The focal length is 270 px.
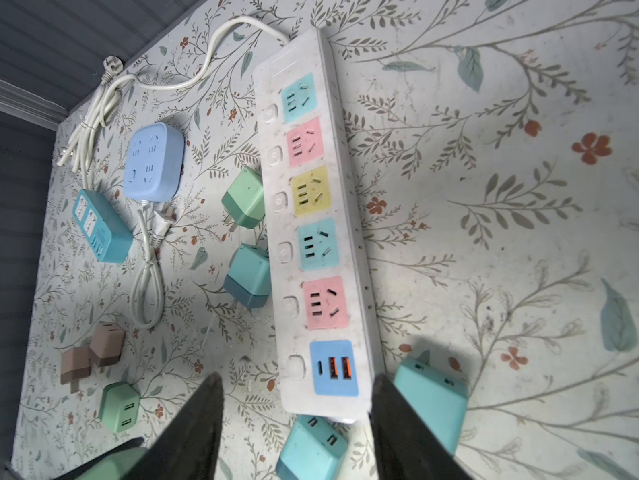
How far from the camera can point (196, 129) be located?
13.80 inches

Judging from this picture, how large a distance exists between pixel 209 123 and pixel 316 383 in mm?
310

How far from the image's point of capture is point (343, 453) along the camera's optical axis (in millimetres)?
202

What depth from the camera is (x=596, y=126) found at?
172 mm

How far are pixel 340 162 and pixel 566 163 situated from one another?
139 millimetres

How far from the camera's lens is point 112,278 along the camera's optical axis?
0.407 meters

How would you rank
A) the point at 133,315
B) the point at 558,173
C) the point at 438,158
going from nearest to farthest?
the point at 558,173, the point at 438,158, the point at 133,315

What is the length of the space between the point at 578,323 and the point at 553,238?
0.149 feet

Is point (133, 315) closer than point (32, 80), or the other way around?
point (133, 315)

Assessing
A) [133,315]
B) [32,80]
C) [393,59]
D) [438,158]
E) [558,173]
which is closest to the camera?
[558,173]

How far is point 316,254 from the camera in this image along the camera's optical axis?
0.212 metres

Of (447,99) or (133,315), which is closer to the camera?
(447,99)

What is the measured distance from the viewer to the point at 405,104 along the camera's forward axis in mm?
225

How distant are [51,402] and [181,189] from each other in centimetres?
46.4

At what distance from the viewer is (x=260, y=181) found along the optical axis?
256 millimetres

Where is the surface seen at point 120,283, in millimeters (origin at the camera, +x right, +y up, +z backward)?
(-309, -63, -396)

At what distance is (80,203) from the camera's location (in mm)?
428

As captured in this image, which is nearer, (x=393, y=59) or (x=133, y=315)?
(x=393, y=59)

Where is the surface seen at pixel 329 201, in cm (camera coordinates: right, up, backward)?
(0.6, 2.9, -21.3)

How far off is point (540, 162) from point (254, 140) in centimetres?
25.0

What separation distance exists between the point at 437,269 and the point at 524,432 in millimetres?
97

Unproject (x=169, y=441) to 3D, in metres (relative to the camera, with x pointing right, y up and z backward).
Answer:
(-0.036, -0.045, -0.063)

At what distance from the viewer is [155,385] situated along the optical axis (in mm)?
329
